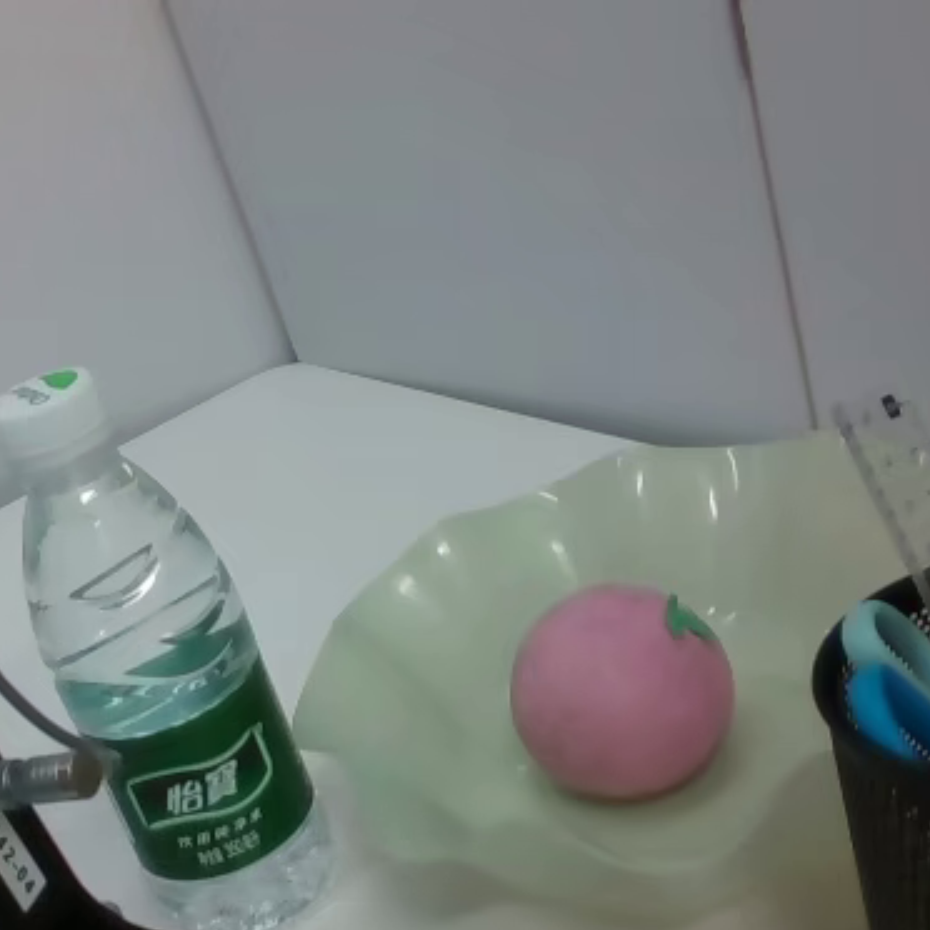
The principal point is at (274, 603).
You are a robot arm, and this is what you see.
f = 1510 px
Operator: What are the camera-frame x, y, z coordinates of the bottle, in centimeters? The axes are x forward, y right, z down.
Robot: (41.3, -3.6, 0.8)
